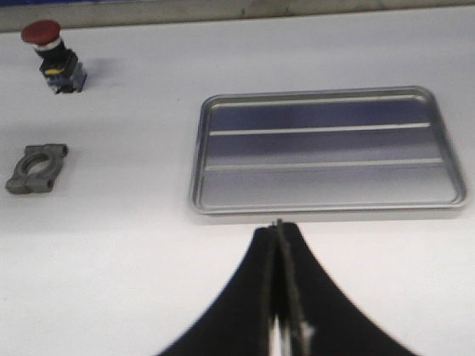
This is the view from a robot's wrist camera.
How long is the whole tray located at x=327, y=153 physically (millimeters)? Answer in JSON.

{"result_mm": 234}

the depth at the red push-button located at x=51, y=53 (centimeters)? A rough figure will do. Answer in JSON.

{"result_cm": 43}

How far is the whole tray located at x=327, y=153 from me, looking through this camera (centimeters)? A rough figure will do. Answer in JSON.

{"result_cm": 38}

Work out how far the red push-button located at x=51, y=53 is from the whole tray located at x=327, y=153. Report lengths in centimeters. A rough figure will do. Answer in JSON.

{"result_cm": 30}

